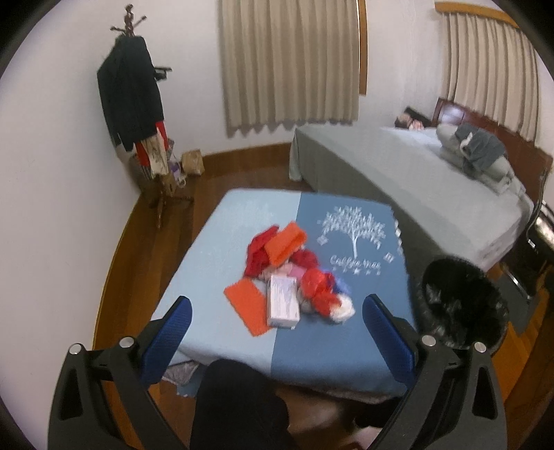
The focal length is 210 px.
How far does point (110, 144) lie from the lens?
1043mm

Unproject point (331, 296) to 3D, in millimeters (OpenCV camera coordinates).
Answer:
(98, 108, 357)

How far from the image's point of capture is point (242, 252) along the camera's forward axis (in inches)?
21.38

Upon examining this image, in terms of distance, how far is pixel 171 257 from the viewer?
1254 mm

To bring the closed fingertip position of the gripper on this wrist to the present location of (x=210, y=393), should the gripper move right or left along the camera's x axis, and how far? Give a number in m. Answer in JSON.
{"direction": "left", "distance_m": 0.113}

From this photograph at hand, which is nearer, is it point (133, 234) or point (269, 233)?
point (269, 233)

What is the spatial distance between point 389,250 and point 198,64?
222.7 cm

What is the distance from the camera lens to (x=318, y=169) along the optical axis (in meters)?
1.55

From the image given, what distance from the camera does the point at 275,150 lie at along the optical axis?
7.535 feet

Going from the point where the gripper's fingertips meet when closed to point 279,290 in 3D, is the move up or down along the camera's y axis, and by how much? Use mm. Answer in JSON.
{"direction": "down", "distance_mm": 73}

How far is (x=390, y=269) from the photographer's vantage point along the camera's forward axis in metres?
0.48

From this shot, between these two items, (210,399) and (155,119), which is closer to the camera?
(210,399)

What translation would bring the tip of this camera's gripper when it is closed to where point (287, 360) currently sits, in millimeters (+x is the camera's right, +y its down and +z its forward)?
(20, 190, 205)

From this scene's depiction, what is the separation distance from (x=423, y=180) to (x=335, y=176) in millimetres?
577

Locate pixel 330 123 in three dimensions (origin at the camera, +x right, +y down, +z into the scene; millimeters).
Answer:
(646, -1345, 2227)

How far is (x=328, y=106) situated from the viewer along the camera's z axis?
80.07 inches

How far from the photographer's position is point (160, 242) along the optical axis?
53.43 inches

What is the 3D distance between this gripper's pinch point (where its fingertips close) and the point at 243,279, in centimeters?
34.4

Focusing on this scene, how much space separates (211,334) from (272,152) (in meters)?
2.25

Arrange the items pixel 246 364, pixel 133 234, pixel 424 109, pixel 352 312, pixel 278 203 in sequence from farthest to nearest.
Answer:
1. pixel 424 109
2. pixel 133 234
3. pixel 278 203
4. pixel 352 312
5. pixel 246 364

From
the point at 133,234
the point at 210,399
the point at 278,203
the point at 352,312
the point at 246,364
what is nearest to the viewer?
the point at 210,399

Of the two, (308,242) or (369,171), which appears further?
(369,171)

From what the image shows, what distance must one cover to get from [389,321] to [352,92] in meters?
2.65

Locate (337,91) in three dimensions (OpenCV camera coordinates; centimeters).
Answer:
(68.7, -163.8, 193.1)

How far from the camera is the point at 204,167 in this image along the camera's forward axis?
220.4 centimetres

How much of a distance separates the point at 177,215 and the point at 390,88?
3038 mm

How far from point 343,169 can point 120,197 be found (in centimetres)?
154.0
